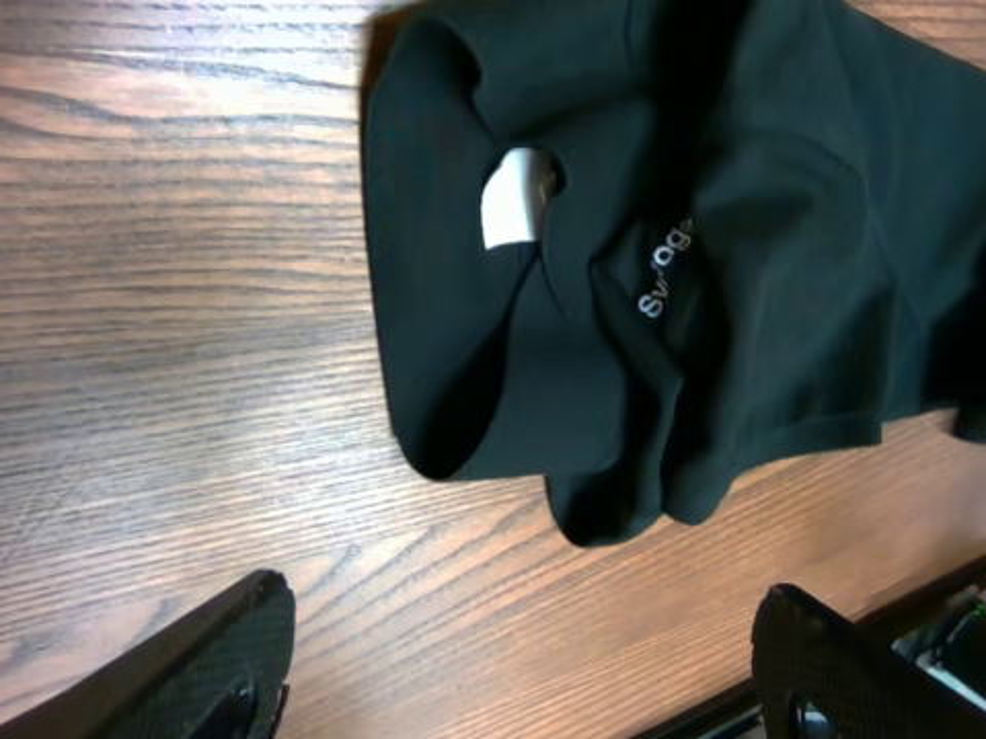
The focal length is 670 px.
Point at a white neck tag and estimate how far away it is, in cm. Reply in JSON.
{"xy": [518, 187], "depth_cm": 22.1}
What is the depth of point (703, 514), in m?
0.265
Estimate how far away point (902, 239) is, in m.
0.321
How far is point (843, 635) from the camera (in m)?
0.074
